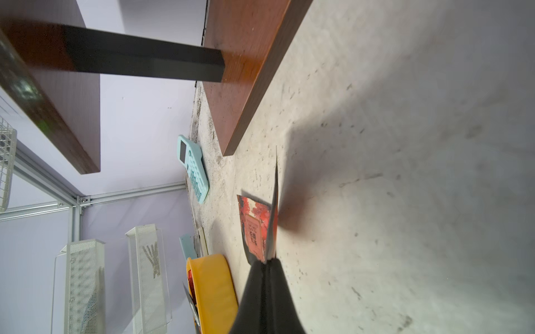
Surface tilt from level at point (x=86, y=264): 52 deg
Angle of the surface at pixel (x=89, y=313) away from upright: 15 deg
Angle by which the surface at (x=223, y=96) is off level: 1 deg
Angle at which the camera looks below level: 30 deg
